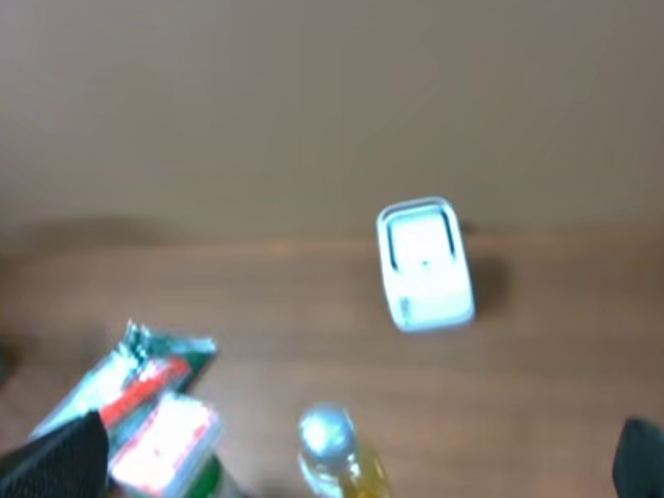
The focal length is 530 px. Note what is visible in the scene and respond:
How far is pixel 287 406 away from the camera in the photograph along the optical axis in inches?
21.51

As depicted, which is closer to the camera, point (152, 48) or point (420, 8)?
point (420, 8)

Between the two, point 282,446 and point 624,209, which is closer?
point 282,446

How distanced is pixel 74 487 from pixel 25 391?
2.324ft

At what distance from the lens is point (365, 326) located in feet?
2.005

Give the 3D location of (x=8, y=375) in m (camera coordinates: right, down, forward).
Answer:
(-0.429, 0.168, 0.723)

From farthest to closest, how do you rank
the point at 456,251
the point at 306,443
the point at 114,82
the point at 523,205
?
1. the point at 114,82
2. the point at 523,205
3. the point at 456,251
4. the point at 306,443

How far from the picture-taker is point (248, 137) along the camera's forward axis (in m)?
0.712

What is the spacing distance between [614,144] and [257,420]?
0.489 meters

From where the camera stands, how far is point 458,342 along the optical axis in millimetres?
551

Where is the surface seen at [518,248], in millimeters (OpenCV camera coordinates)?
(233, -1, 646)

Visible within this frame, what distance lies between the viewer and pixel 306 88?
2.102 feet

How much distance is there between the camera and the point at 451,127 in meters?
0.617

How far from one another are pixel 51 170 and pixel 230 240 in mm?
308

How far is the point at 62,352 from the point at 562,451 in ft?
2.084

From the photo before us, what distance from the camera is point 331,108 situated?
649 mm

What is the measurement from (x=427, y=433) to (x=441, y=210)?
0.248 meters

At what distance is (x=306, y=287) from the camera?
0.699 meters

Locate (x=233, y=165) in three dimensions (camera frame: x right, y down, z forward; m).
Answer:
(-0.137, -0.118, 0.750)

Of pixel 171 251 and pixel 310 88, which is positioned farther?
pixel 171 251

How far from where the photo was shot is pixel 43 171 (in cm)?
87.1

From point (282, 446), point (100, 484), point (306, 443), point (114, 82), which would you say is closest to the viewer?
point (100, 484)

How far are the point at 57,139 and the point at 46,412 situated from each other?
1.338 ft
